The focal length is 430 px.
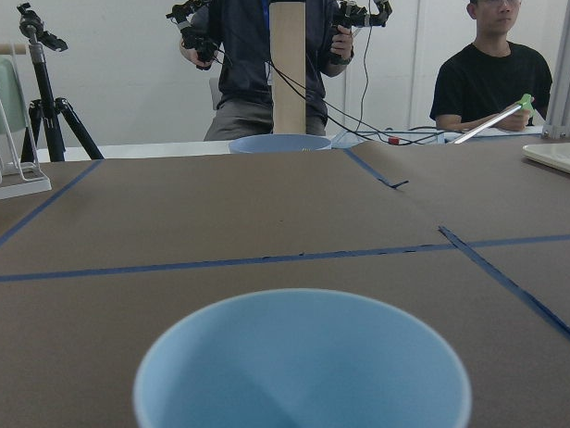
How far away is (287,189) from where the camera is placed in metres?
0.522

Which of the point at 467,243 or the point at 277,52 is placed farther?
the point at 277,52

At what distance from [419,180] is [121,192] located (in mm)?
371

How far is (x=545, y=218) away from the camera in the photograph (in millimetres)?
417

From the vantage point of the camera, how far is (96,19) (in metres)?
2.279

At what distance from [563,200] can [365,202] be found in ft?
0.697

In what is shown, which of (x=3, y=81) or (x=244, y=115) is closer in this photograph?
(x=3, y=81)

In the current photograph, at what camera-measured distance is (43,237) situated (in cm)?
40.0

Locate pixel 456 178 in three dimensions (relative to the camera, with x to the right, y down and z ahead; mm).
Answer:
(220, -46, 553)

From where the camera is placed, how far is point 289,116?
1285 millimetres

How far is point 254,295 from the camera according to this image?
176mm

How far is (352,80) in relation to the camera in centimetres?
260.3

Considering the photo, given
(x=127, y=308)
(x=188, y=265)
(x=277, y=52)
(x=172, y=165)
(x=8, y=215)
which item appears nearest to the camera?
(x=127, y=308)

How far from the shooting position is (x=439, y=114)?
1.786 meters

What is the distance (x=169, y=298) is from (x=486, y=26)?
1.821m

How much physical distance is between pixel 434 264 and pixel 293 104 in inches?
39.93

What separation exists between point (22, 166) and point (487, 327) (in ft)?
2.090

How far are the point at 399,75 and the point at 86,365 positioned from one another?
8.872ft

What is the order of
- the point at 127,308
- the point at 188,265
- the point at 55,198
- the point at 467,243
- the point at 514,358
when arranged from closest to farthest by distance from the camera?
the point at 514,358 → the point at 127,308 → the point at 188,265 → the point at 467,243 → the point at 55,198

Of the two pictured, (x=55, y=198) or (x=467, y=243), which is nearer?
(x=467, y=243)

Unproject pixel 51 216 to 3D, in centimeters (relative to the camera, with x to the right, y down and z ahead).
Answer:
(-24.6, 0.2, 45.3)

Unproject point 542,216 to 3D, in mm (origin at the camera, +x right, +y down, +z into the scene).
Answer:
(253, 2, 422)

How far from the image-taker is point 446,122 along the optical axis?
1.743 metres
